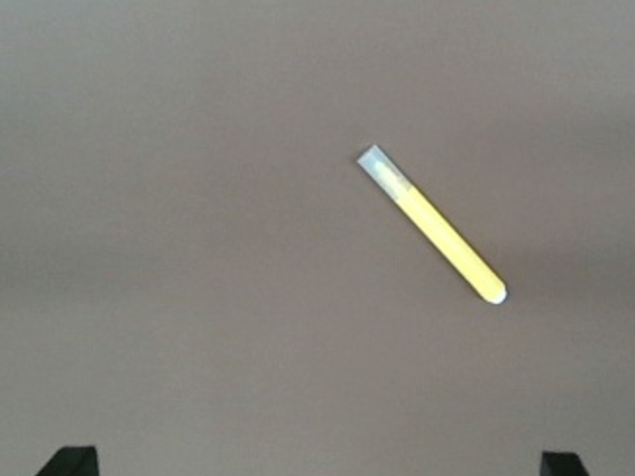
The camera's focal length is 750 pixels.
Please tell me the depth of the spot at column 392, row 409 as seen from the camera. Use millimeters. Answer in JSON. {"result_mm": 526}
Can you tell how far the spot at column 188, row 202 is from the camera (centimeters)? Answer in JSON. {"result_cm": 48.5}
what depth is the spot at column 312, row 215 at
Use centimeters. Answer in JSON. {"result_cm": 48.3}
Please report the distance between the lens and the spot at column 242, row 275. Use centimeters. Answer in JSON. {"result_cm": 49.9}
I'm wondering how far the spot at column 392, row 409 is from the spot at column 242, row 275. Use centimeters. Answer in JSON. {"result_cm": 14.1}
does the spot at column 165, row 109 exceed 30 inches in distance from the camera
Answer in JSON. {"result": false}
